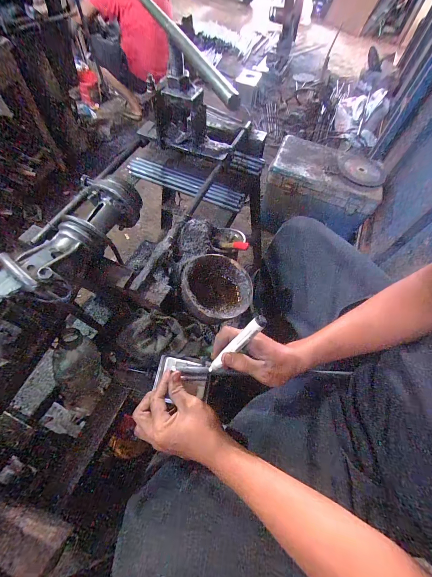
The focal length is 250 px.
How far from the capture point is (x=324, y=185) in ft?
3.510

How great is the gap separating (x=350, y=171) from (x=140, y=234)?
106.7 centimetres

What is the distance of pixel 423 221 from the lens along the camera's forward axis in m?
0.810

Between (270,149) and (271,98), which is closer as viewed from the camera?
(270,149)

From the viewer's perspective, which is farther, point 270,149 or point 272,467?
point 270,149

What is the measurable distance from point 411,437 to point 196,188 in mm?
603

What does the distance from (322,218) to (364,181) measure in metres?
0.217

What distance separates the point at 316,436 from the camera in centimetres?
36.2

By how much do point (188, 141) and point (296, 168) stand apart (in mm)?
732

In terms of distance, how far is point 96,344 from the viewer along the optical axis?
41.2cm

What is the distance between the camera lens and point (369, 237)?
1.169 metres

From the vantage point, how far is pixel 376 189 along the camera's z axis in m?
1.041

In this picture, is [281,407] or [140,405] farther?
[281,407]

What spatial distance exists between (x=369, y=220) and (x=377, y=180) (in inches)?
6.81

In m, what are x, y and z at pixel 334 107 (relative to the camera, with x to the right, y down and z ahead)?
(0.906, -1.376, 1.856)

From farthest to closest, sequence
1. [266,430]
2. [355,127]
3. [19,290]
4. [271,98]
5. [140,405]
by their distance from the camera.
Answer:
[271,98], [355,127], [266,430], [140,405], [19,290]

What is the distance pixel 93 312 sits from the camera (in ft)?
1.327

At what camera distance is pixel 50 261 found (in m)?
0.328

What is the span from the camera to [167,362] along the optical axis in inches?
15.16

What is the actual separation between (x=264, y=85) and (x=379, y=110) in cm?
98.0

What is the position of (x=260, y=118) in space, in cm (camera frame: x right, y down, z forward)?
(34.3, -131.2, 188.5)

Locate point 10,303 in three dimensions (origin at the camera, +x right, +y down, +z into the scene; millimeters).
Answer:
(-246, 18, 295)

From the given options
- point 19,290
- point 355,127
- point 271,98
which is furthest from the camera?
point 271,98
